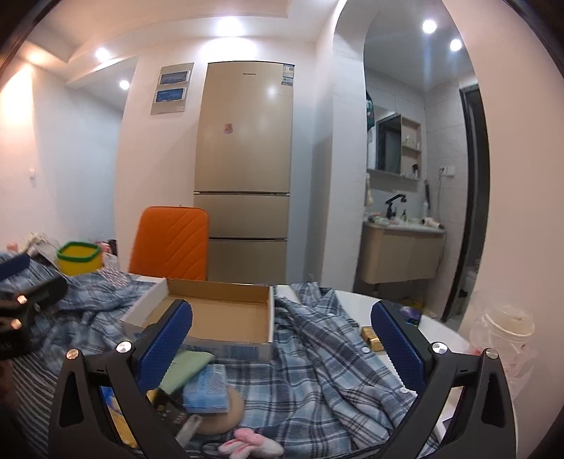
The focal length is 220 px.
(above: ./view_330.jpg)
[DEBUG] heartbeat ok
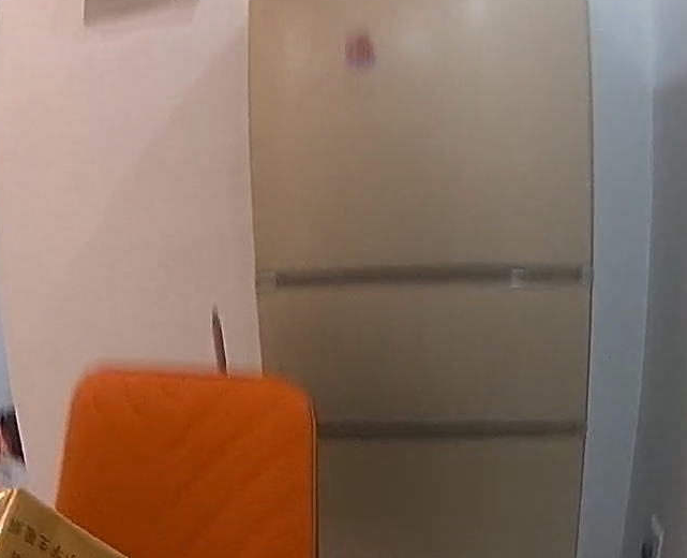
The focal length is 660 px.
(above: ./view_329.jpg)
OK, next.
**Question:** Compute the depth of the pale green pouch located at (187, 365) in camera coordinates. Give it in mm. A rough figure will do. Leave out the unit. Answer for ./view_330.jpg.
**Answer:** 193

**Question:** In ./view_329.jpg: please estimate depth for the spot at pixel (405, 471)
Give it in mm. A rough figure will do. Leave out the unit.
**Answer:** 1008

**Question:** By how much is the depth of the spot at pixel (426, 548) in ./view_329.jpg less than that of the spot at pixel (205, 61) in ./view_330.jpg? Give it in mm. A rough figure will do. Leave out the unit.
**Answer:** 282

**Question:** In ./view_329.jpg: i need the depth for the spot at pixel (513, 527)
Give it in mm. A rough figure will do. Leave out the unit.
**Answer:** 989

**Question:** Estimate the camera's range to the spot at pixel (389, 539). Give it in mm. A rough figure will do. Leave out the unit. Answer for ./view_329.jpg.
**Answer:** 1023

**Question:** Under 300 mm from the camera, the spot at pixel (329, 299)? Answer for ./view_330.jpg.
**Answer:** No.

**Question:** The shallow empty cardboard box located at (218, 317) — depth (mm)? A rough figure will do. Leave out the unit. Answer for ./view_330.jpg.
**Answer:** 372

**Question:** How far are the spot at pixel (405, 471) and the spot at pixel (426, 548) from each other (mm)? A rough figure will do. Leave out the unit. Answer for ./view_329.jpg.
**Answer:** 144

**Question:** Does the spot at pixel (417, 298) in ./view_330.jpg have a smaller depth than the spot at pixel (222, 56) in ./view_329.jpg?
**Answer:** No.

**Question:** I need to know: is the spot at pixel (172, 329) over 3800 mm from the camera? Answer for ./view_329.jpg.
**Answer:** No.

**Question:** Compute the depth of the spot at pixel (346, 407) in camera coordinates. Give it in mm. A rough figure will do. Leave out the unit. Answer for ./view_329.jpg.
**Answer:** 1014

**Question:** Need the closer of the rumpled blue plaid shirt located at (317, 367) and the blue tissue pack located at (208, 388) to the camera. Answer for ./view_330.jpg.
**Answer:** blue tissue pack

